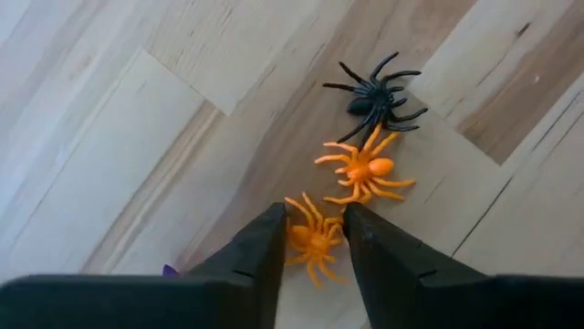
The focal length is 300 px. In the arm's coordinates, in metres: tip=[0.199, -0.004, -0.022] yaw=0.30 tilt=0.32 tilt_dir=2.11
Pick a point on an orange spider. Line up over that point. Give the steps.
Orange spider: pixel (313, 239)
Spot straight below the gripper: (321, 218)
Offset right in the picture ≈ -0.003 m
Offset up in the picture ≈ -0.005 m
Picture right, in the arm's axes = (cos(yaw), sin(yaw)) = (cos(0.30), sin(0.30)) = (0.955, 0.296)
Picture up, in the arm's axes = (-sin(yaw), cos(yaw)) = (-0.296, 0.955)
Move = offset right · picture right + offset up · picture up = -0.003 · (0.955, 0.296) + (-0.005) · (-0.296, 0.955) = (-0.001, -0.006) m
Goal = tip + move = (0.199, -0.004) + (-0.001, -0.006) = (0.198, -0.010) m
Distance to move = √((-0.001)² + (-0.006)²) = 0.006 m
Lined up before the move (within 0.02 m)? 0.006 < 0.02, so yes
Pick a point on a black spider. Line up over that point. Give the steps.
Black spider: pixel (376, 91)
Spot straight below the gripper: (321, 218)
Offset right in the picture ≈ 0.018 m
Offset up in the picture ≈ 0.044 m
Picture right, in the arm's axes = (cos(yaw), sin(yaw)) = (cos(0.30), sin(0.30)) = (0.955, 0.296)
Picture up, in the arm's axes = (-sin(yaw), cos(yaw)) = (-0.296, 0.955)
Move = offset right · picture right + offset up · picture up = 0.018 · (0.955, 0.296) + 0.044 · (-0.296, 0.955) = (0.004, 0.047) m
Goal = tip + move = (0.199, -0.004) + (0.004, 0.047) = (0.203, 0.043) m
Distance to move = √(0.004² + 0.047²) = 0.047 m
Lined up before the move (within 0.02 m)? 0.047 ≥ 0.02, so no
